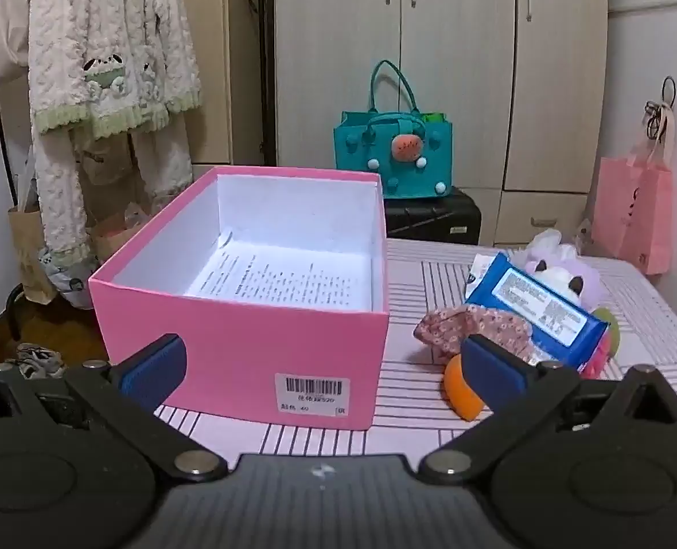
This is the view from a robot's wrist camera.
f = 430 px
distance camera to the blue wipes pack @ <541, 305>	0.351m
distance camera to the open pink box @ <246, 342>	0.264m
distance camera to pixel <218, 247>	0.534m
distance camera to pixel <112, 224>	1.165m
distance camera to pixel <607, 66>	1.092m
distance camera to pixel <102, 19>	0.747m
